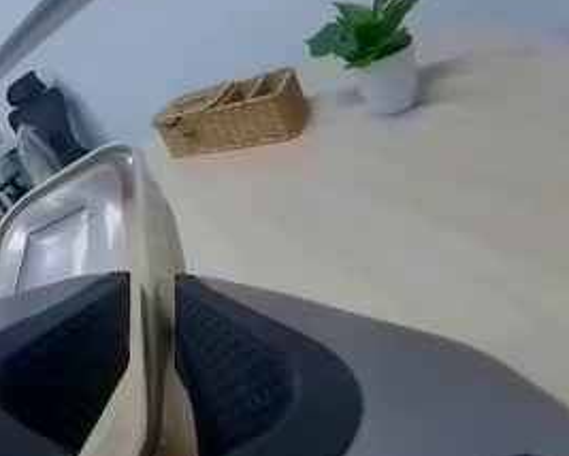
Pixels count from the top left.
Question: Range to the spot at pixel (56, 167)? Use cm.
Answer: It's roughly 162 cm from the lens.

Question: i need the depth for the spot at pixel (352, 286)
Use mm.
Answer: Around 330 mm.

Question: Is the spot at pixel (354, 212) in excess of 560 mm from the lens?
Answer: no

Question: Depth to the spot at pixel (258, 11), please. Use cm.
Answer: Close to 109 cm.

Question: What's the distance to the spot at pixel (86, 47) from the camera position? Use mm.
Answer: Depth: 1400 mm.

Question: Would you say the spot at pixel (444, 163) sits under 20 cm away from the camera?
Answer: no

